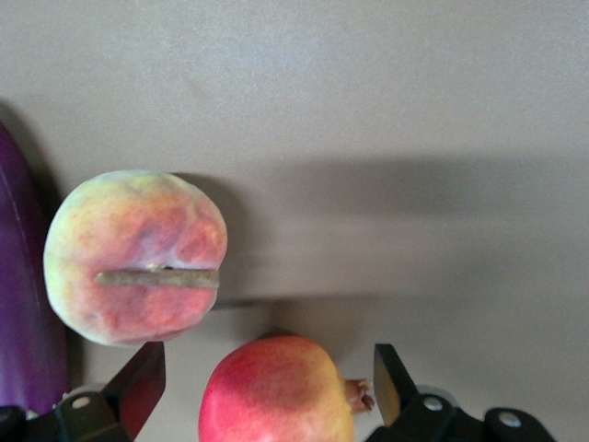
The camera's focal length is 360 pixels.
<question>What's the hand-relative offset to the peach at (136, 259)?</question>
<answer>2.0 inches left, 1.9 inches up, 0.9 inches back</answer>
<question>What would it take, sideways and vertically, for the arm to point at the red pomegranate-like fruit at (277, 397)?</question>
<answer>0.1 inches right, 0.4 inches down</answer>
